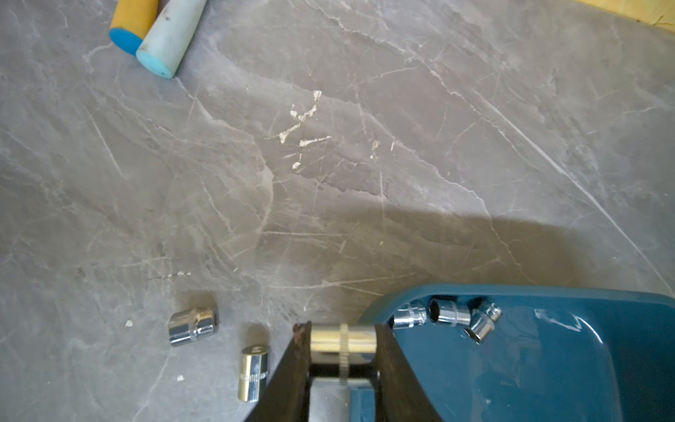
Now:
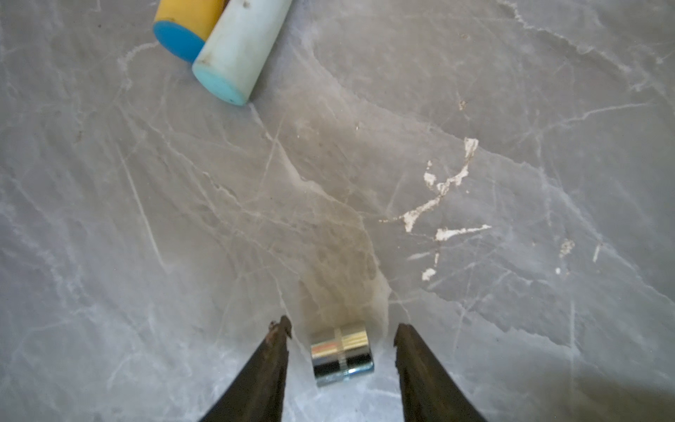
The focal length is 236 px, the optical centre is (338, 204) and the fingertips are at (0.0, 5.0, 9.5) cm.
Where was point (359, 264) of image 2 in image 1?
[253, 163]
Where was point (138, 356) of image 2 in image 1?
[107, 230]
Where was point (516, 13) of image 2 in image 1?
[339, 23]
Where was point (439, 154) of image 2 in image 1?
[299, 100]
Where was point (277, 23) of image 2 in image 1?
[190, 30]
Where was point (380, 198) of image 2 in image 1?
[264, 126]
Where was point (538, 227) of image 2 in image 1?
[358, 134]
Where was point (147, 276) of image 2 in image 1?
[111, 182]
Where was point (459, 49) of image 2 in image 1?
[307, 43]
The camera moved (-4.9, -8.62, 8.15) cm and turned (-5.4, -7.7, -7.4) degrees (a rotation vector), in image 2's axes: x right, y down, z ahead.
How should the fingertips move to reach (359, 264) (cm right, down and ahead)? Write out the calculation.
Match in image 1: (253, 163)
Lens distortion: small
Corrected for the turn = (253, 163) rotated by (5.4, 7.7, 7.4) degrees = (293, 133)
Shift in y = 133 - 264 = -131 px
Pixels from centre = 133 - 204 = -71 px
Depth = (focal length × move down - pixels from centre × move ahead) / shift = (236 × (-8.62) - (-71) × 8.15) / (-131) = (-2034.32 - (-578.65)) / (-131) = -1455.67 / (-131) = 11.1 cm
Right of the camera = (x - centre x) × depth / focal length = (359 - 338) × 11.1 / 236 = 1.0 cm
Down from the camera = (y - centre y) × depth / focal length = (264 - 204) × 11.1 / 236 = 2.8 cm
From the fingertips = (right, down, depth) - fingertips = (1.0, 2.8, 11.1) - (0.0, 5.0, 9.5) = (1.0, -2.2, 1.6) cm
Would closing now pinch that exact spot? no
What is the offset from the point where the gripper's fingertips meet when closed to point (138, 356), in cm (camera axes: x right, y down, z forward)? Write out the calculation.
Match in image 1: (107, 230)
Lens distortion: small
Corrected for the turn = (107, 230) rotated by (5.4, 7.7, 7.4) degrees = (162, 181)
Shift in y = 181 - 356 = -175 px
Pixels from centre = 181 - 204 = -23 px
Depth = (focal length × move down - pixels from centre × move ahead) / shift = (236 × (-8.62) - (-23) × 8.15) / (-175) = (-2034.32 - (-187.45)) / (-175) = -1846.87 / (-175) = 10.6 cm
Right of the camera ≈ -9.1 cm
Down from the camera ≈ 6.4 cm
From the fingertips = (right, down, depth) - fingertips = (-9.1, 6.4, 10.6) - (0.0, 5.0, 9.5) = (-9.1, 1.4, 1.1) cm
Would closing now pinch that exact spot? no
